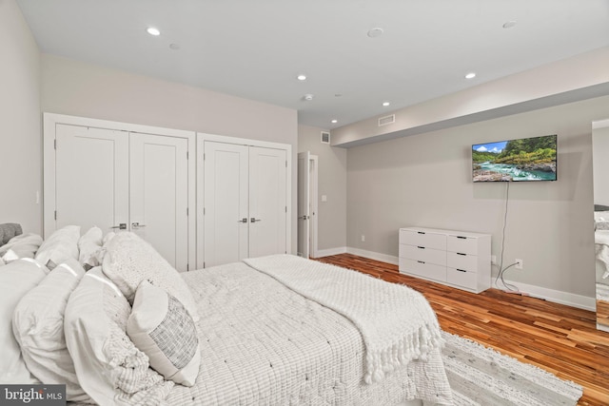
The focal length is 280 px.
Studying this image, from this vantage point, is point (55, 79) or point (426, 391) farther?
point (55, 79)

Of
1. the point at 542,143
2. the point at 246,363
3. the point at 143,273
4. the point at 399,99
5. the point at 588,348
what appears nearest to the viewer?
the point at 246,363

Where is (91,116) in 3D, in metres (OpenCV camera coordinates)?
(-2.28, -0.93, 3.00)

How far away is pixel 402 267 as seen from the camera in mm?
4652

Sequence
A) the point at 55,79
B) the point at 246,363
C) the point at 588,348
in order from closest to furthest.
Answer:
1. the point at 246,363
2. the point at 588,348
3. the point at 55,79

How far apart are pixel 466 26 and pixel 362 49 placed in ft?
2.89

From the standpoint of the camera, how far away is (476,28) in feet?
7.72

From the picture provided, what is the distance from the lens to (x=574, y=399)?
1.76m

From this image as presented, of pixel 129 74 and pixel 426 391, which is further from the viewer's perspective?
pixel 129 74

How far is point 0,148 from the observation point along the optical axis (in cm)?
176

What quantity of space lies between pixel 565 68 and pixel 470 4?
1.69 m

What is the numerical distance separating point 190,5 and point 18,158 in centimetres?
174

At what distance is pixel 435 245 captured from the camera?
4168mm

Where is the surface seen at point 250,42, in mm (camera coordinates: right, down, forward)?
(-495, -1481, 2574)

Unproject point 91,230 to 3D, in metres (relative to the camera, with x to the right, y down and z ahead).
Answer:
(-1.54, 0.20, 2.02)

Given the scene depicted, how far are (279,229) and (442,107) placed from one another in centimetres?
295

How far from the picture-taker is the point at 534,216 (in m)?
3.58

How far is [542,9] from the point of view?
6.97 feet

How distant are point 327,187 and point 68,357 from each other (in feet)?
17.4

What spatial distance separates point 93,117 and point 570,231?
18.2 feet

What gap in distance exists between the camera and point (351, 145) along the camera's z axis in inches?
233

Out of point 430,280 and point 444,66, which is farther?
point 430,280

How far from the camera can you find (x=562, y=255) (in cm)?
336
